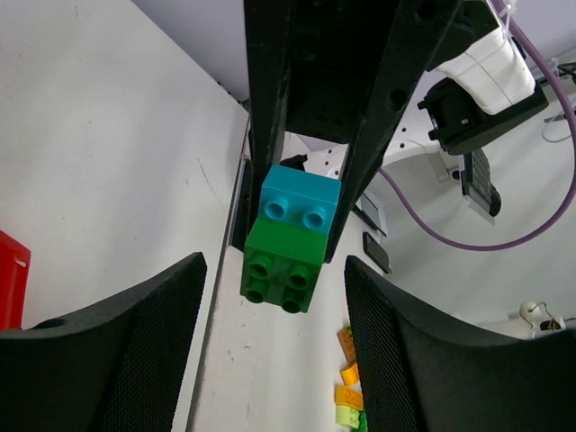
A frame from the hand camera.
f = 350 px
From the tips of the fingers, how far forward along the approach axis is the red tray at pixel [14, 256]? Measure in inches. 3.2 inches
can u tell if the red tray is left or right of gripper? Left
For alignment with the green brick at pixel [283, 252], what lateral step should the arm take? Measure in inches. 0.2 inches to the right
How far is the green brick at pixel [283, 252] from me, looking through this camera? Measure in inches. 5.3 inches
